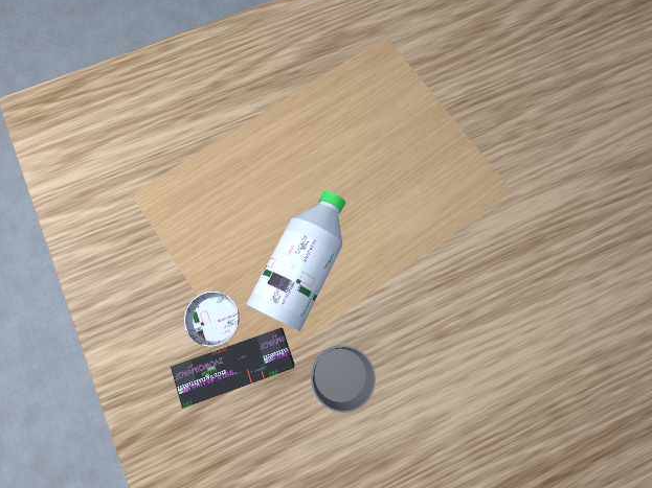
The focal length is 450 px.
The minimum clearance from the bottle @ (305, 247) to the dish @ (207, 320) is 0.5 inches.
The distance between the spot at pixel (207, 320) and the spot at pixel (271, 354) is 4.0 inches.
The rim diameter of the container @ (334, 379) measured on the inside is 2.6 inches.
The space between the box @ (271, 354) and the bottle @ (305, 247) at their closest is 0.2 inches.
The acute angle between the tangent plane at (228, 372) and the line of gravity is 90 degrees.
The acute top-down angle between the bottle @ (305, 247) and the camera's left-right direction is 64 degrees.
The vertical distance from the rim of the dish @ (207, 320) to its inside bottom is 0.8 inches.
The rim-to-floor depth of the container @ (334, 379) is 1.6 inches.
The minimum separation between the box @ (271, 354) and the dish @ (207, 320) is 0.2 inches.
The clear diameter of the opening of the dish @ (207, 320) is 2.4 inches.
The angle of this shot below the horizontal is 79 degrees.
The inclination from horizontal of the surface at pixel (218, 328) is 0 degrees.
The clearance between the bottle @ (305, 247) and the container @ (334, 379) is 1.3 inches.
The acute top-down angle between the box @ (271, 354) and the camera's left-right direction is 19 degrees.
